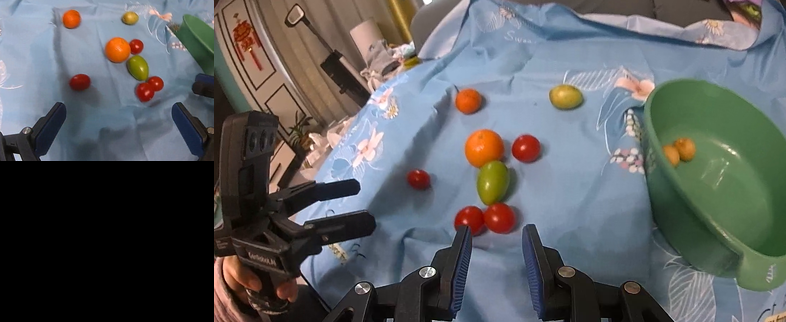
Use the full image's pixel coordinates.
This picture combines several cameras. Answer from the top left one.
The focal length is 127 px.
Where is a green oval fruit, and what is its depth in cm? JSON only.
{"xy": [138, 67], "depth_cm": 21.1}
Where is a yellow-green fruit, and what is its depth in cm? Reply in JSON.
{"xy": [130, 17], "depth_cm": 30.8}
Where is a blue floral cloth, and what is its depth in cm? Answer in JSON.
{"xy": [16, 39], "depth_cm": 18.8}
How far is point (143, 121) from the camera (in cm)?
14.7
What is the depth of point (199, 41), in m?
0.23
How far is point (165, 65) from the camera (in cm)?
26.7
